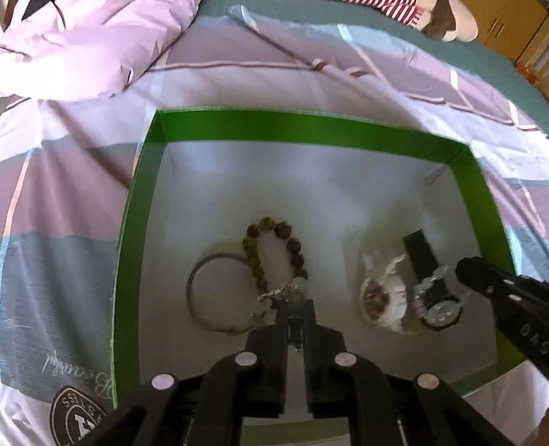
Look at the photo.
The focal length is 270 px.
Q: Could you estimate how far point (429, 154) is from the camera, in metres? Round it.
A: About 0.22 m.
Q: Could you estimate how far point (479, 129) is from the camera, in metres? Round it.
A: About 0.35 m.
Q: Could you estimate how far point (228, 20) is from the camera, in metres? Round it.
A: About 0.40 m.
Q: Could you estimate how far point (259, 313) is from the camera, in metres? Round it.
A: About 0.18 m.
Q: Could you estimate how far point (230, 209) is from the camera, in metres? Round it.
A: About 0.22 m.
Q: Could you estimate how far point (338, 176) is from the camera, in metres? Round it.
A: About 0.24 m.
